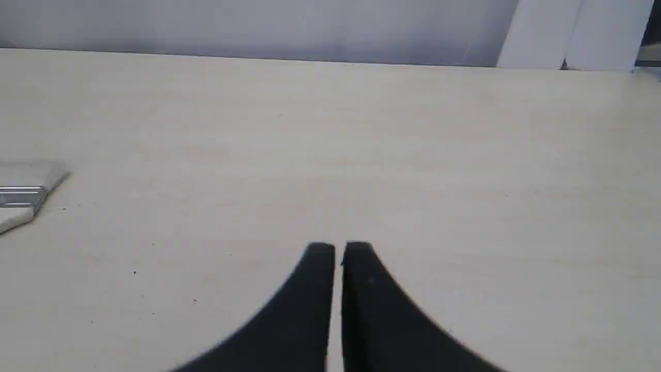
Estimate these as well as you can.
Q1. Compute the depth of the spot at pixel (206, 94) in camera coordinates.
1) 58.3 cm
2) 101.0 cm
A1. 1

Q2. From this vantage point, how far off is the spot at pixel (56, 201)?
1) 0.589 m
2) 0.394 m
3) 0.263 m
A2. 2

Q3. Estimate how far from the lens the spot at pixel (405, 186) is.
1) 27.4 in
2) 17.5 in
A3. 2

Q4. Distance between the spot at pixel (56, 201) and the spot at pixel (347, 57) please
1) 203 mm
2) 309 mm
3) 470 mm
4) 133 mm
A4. 3

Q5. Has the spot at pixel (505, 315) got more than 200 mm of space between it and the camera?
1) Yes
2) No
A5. 1

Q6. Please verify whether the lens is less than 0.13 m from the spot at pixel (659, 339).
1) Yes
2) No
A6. 2

